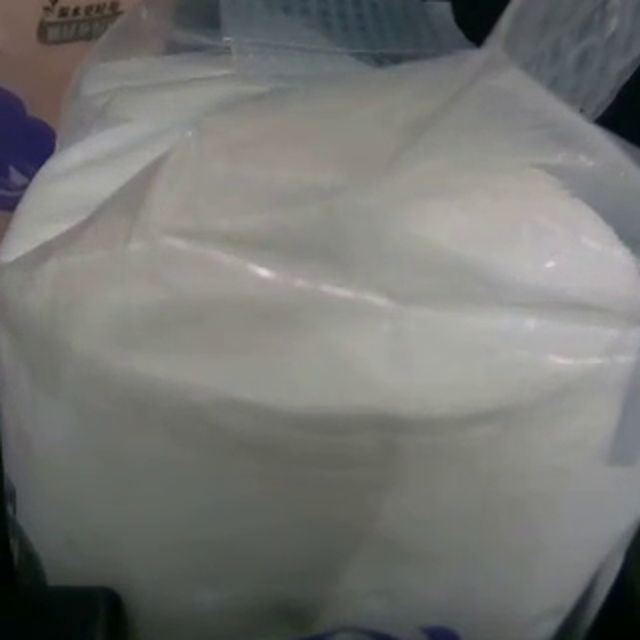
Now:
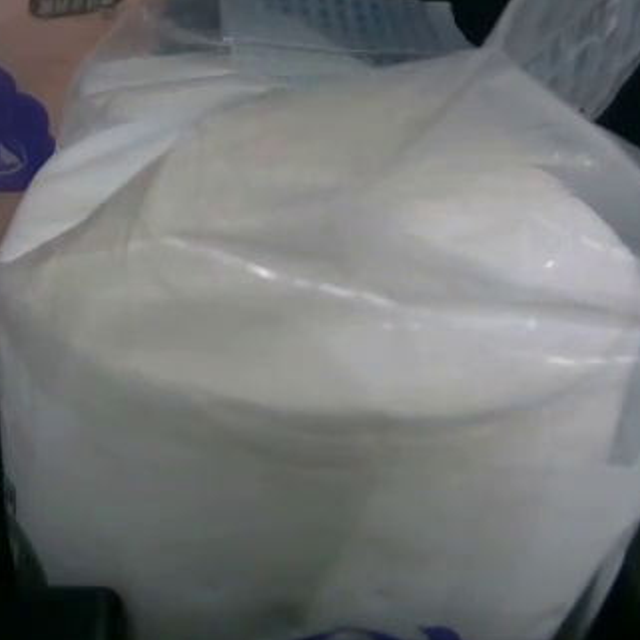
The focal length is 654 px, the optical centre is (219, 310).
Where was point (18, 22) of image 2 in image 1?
[27, 49]
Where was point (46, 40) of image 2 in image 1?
[54, 66]
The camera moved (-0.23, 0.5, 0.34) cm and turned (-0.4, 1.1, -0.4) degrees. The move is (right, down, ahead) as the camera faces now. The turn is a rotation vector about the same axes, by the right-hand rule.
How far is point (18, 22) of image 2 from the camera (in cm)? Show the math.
In image 1: (27, 49)
Lens distortion: small
With the camera's turn undone = (27, 49) rotated by (0.4, -1.1, 0.4) degrees = (15, 41)
Disparity in y = 41 − 22 = 19 px
Pixels from centre = 41 − 310 = -269 px
Depth = (focal length × move down − pixels from centre × move ahead) ÷ disparity = (654 × 0.5 − (-269) × 0.34) ÷ 19 = (327 − (-91.46)) ÷ 19 = 418.46 ÷ 19 = 22.0 cm
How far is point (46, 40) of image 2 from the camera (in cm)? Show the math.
In image 1: (54, 66)
Lens distortion: small
With the camera's turn undone = (54, 66) rotated by (0.4, -1.1, 0.4) degrees = (42, 58)
Disparity in y = 58 − 40 = 18 px
Pixels from centre = 58 − 310 = -252 px
Depth = (focal length × move down − pixels from centre × move ahead) ÷ disparity = (654 × 0.5 − (-252) × 0.34) ÷ 18 = (327 − (-85.68)) ÷ 18 = 412.68 ÷ 18 = 22.9 cm
